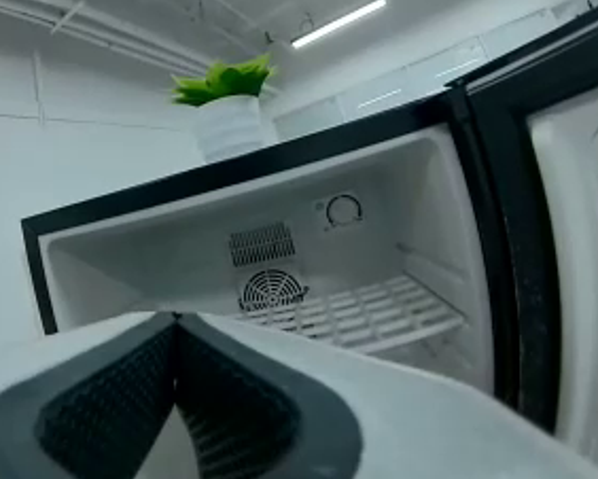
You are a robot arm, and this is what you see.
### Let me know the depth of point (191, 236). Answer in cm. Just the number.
45.6

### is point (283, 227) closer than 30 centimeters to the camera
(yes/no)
no

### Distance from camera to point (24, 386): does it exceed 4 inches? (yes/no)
no

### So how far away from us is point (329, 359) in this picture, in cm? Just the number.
8.8

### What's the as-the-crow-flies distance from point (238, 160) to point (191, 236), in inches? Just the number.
10.0

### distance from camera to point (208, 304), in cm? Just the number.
47.2

